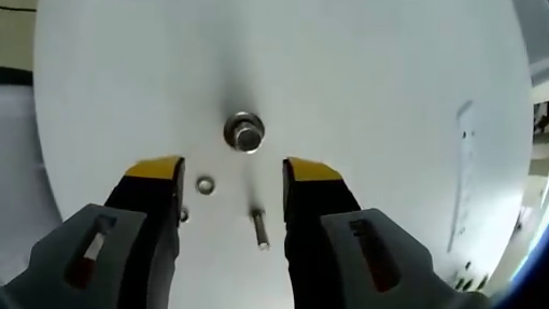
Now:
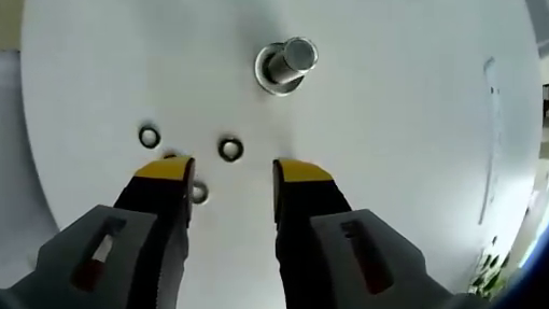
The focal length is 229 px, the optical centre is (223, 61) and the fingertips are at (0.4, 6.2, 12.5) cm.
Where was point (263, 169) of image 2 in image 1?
[233, 202]
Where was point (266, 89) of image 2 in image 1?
[232, 147]
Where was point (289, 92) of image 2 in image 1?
[250, 150]
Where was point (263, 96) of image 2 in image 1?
[230, 150]
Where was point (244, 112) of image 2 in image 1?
[216, 160]
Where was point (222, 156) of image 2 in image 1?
[199, 190]
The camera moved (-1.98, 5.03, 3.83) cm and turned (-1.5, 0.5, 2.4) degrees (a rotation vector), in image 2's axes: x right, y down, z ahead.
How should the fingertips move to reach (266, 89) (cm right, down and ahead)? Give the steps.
In image 1: (232, 147)
Lens distortion: small
Without the rotation = (232, 147) rotated by (1.5, -0.5, -2.4) degrees = (233, 140)
Parallax in y = 140 − 89 = 51 px
Pixels from centre = 140 − 61 = 79 px
Depth = (focal length × move down − pixels from centre × move ahead) / parallax = (229 × 5.03 − 79 × 3.83) / 51 = (1151.87 − 302.57) / 51 = 849.3 / 51 = 16.7 cm
Right of the camera = (x − centre x) × depth / focal length = (266 − 223) × 16.7 / 229 = 3.1 cm
Down from the camera = (y − centre y) × depth / focal length = (89 − 61) × 16.7 / 229 = 2.0 cm
Offset = (right, down, depth) − fingertips = (3.1, 2.0, 16.7) − (0.4, 6.2, 12.5) = (2.7, -4.2, 4.2) cm
Is that point where the fingertips would close? no
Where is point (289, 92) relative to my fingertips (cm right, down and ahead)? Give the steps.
In image 1: (250, 150)
Lens distortion: too large to triangulate
Depth ≈ 15.5 cm
Right of the camera ≈ 4.6 cm
Down from the camera ≈ 2.2 cm
Offset = (right, down, depth) − fingertips = (4.6, 2.2, 15.5) − (0.4, 6.2, 12.5) = (4.2, -4.0, 3.0) cm
Is that point where the fingertips would close? no
